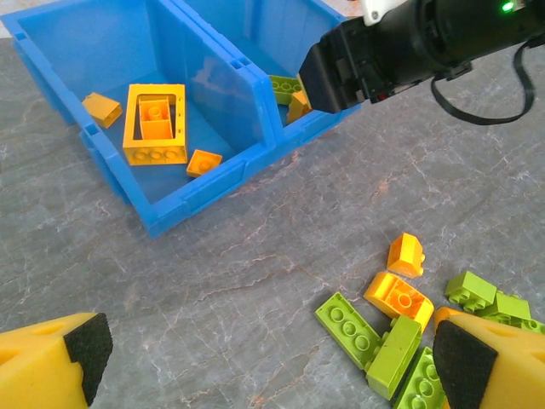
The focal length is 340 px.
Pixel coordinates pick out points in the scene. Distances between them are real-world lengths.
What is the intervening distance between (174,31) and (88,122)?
16.6 centimetres

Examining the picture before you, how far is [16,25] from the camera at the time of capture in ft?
1.01

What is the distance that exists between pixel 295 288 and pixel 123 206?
199mm

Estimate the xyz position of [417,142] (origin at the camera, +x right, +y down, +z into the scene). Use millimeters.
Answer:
(203, -85, 453)

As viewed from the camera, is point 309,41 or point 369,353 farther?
point 309,41

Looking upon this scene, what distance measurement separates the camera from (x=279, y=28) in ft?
1.50

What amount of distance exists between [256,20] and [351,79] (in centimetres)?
28.2

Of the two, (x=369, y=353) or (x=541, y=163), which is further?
(x=541, y=163)

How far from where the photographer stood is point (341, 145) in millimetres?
434

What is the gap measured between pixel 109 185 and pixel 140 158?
0.05 meters

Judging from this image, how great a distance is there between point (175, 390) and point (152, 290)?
0.294 feet

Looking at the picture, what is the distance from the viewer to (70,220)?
13.31 inches

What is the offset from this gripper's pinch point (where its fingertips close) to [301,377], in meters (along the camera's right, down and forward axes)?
(0.028, 0.116, 0.199)

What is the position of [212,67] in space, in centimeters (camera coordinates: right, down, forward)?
(-5.8, -14.2, 34.4)

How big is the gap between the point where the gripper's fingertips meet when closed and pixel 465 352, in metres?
0.05

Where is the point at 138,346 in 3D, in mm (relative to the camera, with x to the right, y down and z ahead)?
(-113, 123, 289)

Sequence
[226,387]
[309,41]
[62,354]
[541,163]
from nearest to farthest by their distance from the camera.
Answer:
[62,354] → [226,387] → [309,41] → [541,163]

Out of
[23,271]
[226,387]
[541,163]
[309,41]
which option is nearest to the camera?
[226,387]

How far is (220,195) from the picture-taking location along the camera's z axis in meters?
0.35

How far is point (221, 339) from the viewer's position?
30.0 cm

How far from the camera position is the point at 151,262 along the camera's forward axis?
32.8 cm

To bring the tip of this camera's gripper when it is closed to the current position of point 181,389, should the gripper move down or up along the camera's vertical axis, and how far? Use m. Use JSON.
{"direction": "down", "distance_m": 0.119}

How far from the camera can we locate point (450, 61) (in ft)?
0.75

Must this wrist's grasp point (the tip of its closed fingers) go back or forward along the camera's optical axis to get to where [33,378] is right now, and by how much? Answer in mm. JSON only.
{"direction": "back", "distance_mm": 28}

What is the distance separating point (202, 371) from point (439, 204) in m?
0.32

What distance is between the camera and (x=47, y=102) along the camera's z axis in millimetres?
410
